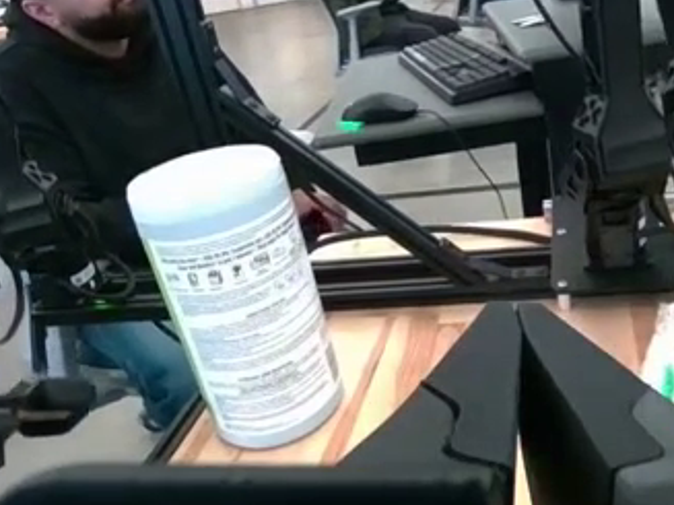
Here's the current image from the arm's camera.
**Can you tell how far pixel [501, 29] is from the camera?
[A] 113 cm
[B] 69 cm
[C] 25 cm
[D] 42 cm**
[A] 113 cm

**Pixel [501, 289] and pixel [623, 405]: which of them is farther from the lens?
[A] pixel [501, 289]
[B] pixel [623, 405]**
[A] pixel [501, 289]

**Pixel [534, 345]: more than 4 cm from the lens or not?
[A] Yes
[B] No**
[A] Yes

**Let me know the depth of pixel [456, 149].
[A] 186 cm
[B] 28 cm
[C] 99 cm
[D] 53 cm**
[C] 99 cm

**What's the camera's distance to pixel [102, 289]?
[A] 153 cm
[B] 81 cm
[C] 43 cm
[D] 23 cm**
[B] 81 cm

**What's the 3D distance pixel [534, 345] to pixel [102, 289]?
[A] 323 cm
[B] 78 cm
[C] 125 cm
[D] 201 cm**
[B] 78 cm

